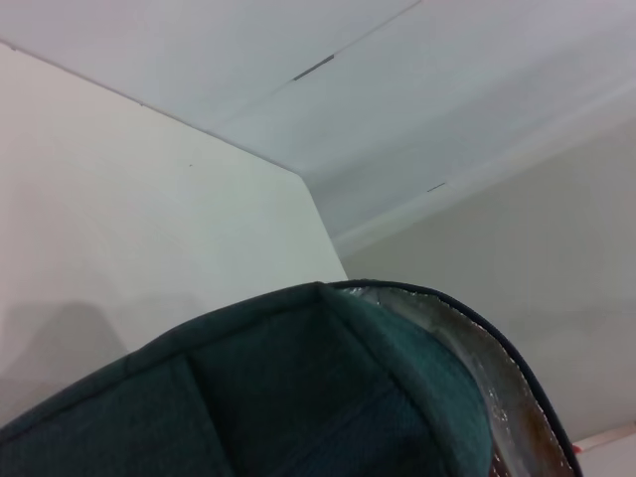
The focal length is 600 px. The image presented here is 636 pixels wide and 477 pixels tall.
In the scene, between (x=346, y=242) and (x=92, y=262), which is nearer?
(x=92, y=262)

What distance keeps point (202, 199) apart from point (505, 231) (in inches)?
39.89

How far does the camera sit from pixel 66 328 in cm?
32.0

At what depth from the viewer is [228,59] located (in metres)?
0.478

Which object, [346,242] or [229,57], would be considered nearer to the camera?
[229,57]

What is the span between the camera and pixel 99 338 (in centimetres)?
33.9

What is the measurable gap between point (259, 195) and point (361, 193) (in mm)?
403

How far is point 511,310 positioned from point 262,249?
0.965m

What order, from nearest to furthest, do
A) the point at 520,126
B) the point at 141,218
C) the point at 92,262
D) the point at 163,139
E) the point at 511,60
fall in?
the point at 92,262 < the point at 141,218 < the point at 163,139 < the point at 511,60 < the point at 520,126

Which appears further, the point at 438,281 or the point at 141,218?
the point at 438,281

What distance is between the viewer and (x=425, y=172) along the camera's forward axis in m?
1.047

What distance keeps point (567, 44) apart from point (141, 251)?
0.587m

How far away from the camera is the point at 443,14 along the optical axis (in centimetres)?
54.6

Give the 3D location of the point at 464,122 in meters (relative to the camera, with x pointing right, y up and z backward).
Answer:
(0.219, 0.170, -0.870)

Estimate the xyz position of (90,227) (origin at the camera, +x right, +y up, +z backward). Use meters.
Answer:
(-0.135, 0.009, -0.372)

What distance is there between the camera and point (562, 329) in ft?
4.529

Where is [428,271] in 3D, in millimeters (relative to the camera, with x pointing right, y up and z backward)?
(279, -73, -1442)

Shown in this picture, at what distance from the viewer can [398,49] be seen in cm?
57.5

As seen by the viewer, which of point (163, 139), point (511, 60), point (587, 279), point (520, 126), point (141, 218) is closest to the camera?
point (141, 218)

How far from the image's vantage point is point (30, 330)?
298mm

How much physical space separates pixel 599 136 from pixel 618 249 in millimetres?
250

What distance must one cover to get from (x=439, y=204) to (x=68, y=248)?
1.082 metres

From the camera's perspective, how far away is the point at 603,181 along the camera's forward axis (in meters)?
1.313
